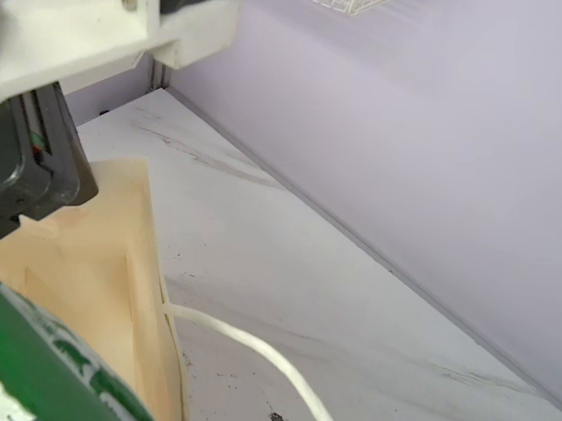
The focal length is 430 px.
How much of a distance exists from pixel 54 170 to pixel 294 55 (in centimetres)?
56.5

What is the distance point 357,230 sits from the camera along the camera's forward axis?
707mm

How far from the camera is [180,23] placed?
0.13 m

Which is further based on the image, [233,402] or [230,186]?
[230,186]

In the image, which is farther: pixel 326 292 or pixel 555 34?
pixel 326 292

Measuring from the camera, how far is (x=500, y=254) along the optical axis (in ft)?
1.96

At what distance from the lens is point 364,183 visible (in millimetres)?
666

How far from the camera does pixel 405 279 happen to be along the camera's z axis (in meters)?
0.68

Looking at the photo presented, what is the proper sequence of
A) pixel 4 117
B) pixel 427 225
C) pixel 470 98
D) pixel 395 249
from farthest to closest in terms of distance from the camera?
1. pixel 395 249
2. pixel 427 225
3. pixel 470 98
4. pixel 4 117

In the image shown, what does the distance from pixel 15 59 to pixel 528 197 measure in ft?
1.80

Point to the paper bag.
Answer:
(108, 252)

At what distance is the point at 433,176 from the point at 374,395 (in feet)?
0.84

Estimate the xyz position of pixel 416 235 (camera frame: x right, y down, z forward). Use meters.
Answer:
(0.165, 0.033, 0.652)

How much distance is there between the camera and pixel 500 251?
59.5 cm

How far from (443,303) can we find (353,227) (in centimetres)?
14.6

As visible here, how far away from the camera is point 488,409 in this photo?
57.5 cm

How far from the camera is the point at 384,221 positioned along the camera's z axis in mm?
672

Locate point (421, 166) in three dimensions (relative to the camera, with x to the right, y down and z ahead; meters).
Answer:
(0.158, -0.049, 0.609)

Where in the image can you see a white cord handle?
(298, 384)
